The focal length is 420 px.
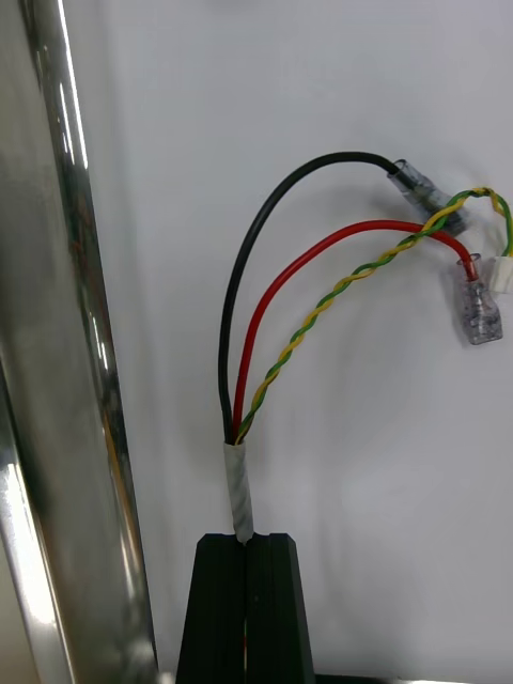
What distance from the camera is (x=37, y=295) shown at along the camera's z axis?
9.7 cm

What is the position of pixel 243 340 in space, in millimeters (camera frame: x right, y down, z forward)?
(-1, 0, 112)

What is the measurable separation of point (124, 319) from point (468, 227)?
8.9 cm

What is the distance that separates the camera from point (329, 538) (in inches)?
4.93

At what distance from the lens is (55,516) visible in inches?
4.13

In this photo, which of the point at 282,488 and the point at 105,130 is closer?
the point at 105,130

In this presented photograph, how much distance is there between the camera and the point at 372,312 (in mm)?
106

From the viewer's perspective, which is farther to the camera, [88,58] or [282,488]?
[282,488]

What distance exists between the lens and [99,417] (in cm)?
11.6

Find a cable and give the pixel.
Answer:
(241, 480)

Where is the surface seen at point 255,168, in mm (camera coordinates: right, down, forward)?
(2, -41, 100)

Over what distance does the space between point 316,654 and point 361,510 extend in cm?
5.8

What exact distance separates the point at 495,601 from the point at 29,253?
0.160 m

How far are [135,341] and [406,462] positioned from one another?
3.22 inches

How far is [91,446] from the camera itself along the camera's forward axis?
11.4 centimetres

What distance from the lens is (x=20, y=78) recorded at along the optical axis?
89 mm

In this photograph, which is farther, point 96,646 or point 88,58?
point 96,646

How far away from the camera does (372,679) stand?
137mm

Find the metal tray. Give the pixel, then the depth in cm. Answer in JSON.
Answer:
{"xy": [64, 362], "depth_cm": 10.4}
